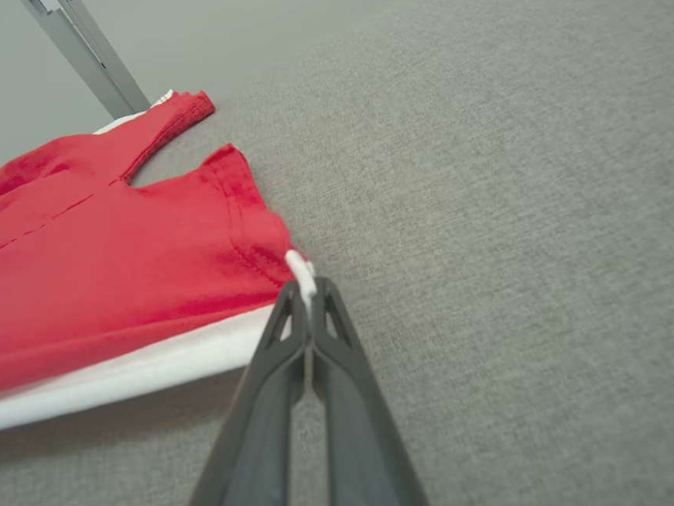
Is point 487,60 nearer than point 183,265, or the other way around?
point 183,265

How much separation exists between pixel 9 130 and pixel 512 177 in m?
0.81

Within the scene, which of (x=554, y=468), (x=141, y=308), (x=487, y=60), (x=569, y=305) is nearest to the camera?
(x=554, y=468)

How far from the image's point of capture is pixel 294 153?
0.698ft

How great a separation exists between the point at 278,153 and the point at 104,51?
0.55 meters

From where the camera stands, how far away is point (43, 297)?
171 millimetres

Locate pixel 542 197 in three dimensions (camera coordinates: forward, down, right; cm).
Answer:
(15.0, -2.1, 7.6)

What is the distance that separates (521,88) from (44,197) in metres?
0.30

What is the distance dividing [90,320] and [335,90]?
0.638ft

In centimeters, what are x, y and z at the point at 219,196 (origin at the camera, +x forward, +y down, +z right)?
(19.7, -3.0, -6.2)

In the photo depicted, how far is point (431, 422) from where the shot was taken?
113mm

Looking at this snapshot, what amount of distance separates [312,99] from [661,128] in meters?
0.17

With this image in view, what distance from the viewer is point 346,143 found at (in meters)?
0.20

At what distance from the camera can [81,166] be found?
26.6 cm

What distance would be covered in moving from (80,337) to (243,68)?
0.60m

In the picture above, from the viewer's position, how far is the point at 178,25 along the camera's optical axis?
571 mm

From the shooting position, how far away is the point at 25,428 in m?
0.14

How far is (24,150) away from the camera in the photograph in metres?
0.64

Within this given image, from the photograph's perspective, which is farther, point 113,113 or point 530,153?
point 113,113

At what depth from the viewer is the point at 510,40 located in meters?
0.23

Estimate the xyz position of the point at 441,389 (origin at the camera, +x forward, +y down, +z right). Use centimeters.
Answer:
(11.8, 4.1, 3.1)

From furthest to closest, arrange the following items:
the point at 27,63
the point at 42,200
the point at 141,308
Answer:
the point at 27,63
the point at 42,200
the point at 141,308

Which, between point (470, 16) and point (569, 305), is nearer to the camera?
point (569, 305)
